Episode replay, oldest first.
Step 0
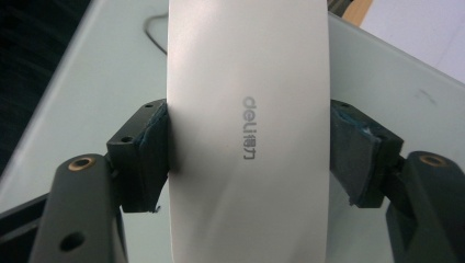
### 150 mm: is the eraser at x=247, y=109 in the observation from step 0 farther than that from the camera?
nope

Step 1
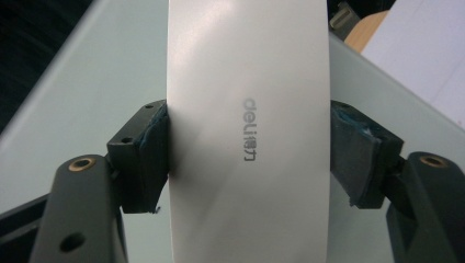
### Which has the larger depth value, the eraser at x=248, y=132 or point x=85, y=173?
the eraser at x=248, y=132

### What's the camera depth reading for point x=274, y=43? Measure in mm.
approx. 91 mm

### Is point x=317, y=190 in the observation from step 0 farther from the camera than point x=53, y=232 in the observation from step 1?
yep

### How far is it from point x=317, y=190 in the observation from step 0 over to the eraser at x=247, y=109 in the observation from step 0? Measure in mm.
approx. 41 mm

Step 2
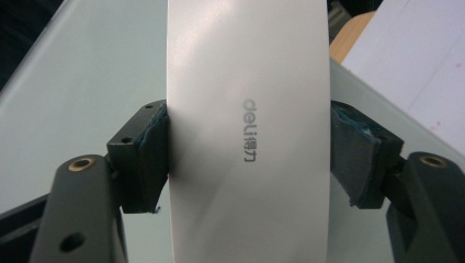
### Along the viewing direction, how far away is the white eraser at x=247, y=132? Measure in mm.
approx. 91 mm

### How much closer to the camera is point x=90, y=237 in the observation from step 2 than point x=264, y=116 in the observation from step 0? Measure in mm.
44 mm

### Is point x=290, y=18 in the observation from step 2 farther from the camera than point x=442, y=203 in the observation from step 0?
yep

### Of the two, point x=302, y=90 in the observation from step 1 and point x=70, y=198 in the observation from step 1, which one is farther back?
point x=302, y=90 in the observation from step 1

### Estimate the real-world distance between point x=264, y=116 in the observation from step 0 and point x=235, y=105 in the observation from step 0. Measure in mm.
approx. 12 mm

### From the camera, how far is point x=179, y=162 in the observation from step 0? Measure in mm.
approx. 94 mm

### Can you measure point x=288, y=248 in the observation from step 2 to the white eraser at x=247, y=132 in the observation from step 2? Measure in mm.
approx. 50 mm

